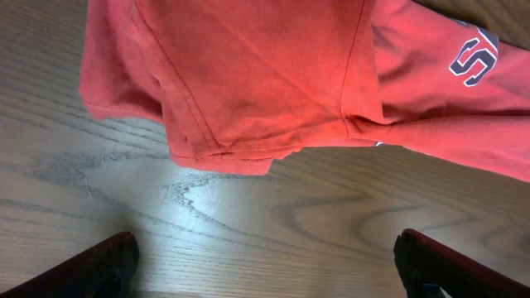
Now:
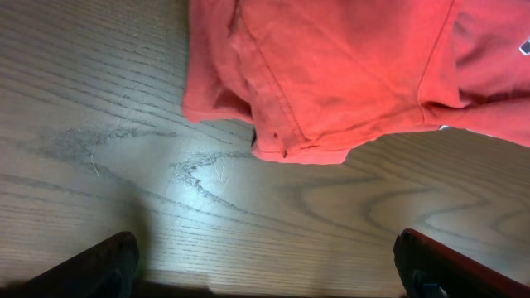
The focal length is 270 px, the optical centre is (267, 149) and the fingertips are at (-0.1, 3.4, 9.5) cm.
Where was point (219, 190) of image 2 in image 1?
[211, 211]
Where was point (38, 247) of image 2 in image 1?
[28, 271]
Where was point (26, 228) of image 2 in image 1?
[17, 251]
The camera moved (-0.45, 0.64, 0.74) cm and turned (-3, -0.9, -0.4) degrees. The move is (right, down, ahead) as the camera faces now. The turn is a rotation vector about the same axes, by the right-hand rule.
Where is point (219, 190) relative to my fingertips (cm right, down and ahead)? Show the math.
In image 1: (211, 211)
Lens distortion: small
With the camera's turn undone = (211, 211) rotated by (3, 0.9, 0.4) degrees = (216, 196)
Disparity in y = 196 − 190 = 6 px, too small to triangulate
Depth ≈ 26.2 cm
Right of the camera = (x − centre x) × depth / focal length = (219 − 267) × 26.2 / 270 = -4.7 cm
Down from the camera = (y − centre y) × depth / focal length = (190 − 149) × 26.2 / 270 = 4.0 cm
From the fingertips = (right, down, depth) − fingertips = (-4.7, 4.0, 26.2) − (-0.1, 3.4, 9.5) = (-4.6, 0.6, 16.7) cm
Would the fingertips close on that exact spot? no
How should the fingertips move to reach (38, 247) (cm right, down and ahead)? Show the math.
In image 1: (28, 271)
Lens distortion: small
With the camera's turn undone = (28, 271) rotated by (3, 0.9, 0.4) degrees = (40, 251)
Disparity in y = 251 − 247 = 4 px, too small to triangulate
Depth ≈ 24.6 cm
Right of the camera ≈ -21.1 cm
Down from the camera ≈ 9.1 cm
From the fingertips = (right, down, depth) − fingertips = (-21.1, 9.1, 24.6) − (-0.1, 3.4, 9.5) = (-21.0, 5.7, 15.1) cm
Would the fingertips close on that exact spot? no
